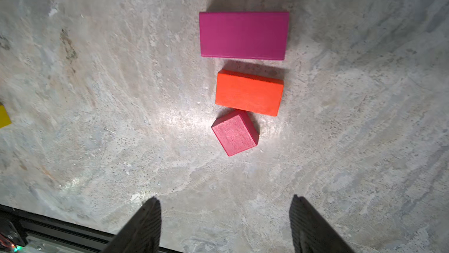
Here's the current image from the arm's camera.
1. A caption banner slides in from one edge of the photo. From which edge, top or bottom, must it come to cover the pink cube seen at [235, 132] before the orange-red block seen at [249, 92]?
bottom
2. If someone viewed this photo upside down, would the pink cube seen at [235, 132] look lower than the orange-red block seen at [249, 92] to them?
no
